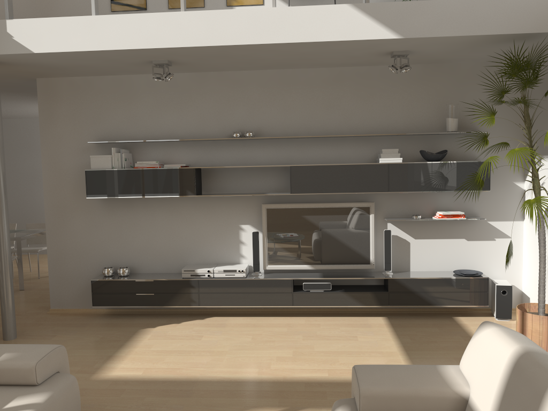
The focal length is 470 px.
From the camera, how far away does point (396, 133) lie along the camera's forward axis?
202 inches

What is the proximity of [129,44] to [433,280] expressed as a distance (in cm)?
374

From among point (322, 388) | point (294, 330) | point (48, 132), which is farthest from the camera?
point (48, 132)

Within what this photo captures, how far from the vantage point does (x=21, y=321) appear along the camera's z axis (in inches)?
206

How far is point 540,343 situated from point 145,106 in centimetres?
455

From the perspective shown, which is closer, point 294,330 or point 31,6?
point 294,330

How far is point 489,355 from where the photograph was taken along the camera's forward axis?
2.17 m

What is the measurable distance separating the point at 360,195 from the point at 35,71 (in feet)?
12.2

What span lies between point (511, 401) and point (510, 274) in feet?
12.1

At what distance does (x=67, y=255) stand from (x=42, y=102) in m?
1.76

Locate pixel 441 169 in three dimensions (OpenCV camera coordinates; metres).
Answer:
(1.71, -0.36, 4.84)

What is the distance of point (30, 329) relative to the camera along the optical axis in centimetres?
499

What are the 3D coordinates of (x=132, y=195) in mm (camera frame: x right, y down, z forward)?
(-1510, -106, 5080)

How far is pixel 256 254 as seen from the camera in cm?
521

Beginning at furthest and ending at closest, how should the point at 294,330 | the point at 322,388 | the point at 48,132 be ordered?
the point at 48,132 → the point at 294,330 → the point at 322,388

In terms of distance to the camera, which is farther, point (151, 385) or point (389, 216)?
point (389, 216)

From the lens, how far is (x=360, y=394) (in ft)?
7.51

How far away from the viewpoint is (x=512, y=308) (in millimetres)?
5195

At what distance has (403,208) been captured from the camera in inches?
205

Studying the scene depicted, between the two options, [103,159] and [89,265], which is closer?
[103,159]

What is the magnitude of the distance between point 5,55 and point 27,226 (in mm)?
4181

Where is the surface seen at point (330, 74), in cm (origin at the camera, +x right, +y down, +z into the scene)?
(61, -142, 513)

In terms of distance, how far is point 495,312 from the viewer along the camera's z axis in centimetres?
494
